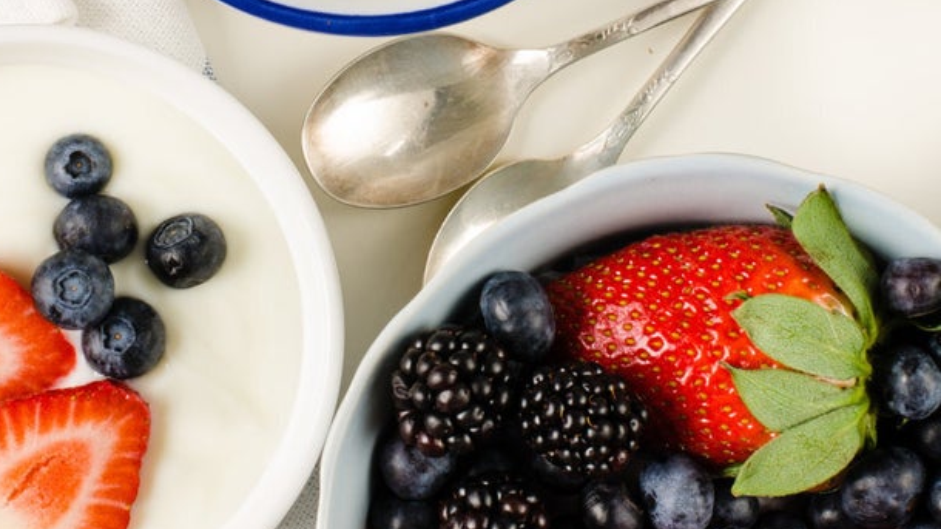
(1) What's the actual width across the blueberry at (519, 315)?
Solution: 1.7 cm.
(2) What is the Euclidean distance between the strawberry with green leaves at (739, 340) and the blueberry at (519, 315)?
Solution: 4.0 cm.
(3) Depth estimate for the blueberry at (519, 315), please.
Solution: 37.3 cm.
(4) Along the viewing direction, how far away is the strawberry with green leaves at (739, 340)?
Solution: 37.7 cm.
